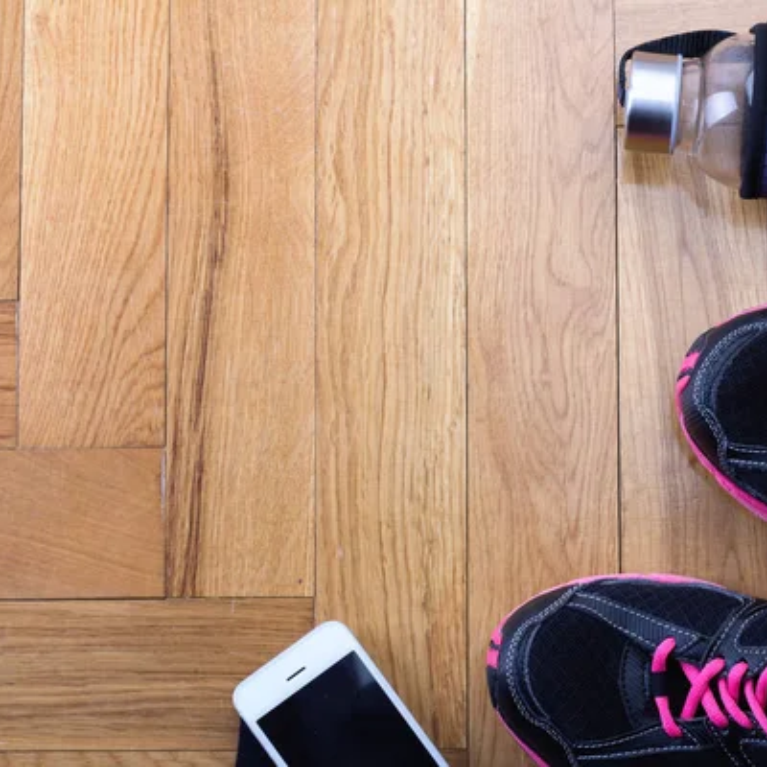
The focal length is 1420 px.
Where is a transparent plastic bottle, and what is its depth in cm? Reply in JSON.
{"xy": [693, 106], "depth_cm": 60.5}
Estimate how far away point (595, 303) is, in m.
0.623
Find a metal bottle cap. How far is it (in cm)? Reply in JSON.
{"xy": [652, 102], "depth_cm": 59.2}
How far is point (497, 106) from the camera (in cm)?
63.0
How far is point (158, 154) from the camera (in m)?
0.640
